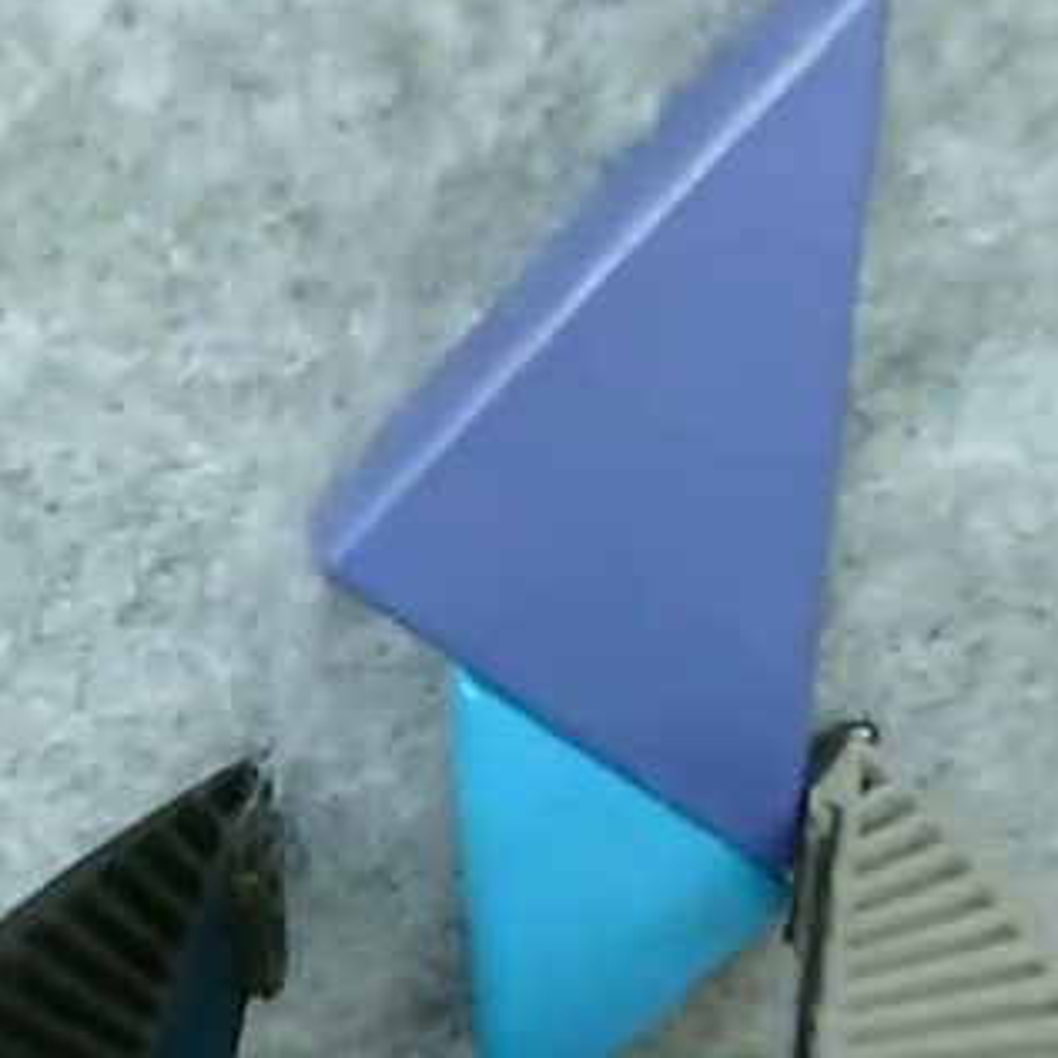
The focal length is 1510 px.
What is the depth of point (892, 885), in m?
0.10
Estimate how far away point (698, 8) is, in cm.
9.0
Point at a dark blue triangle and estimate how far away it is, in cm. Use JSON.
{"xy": [651, 477], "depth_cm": 9.4}
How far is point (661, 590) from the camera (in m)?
0.10
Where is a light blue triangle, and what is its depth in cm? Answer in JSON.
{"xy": [584, 915], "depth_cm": 11.3}
